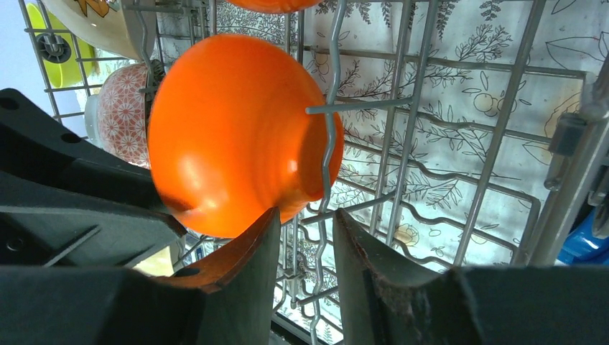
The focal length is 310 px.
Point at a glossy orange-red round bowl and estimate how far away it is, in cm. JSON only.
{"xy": [238, 141], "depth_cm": 13.0}
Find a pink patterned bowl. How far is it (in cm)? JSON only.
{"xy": [121, 103], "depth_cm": 24.4}
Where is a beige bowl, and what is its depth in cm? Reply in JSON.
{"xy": [104, 24], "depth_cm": 22.0}
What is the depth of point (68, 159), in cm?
15.2
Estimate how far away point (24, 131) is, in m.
0.151
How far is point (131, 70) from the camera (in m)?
0.255
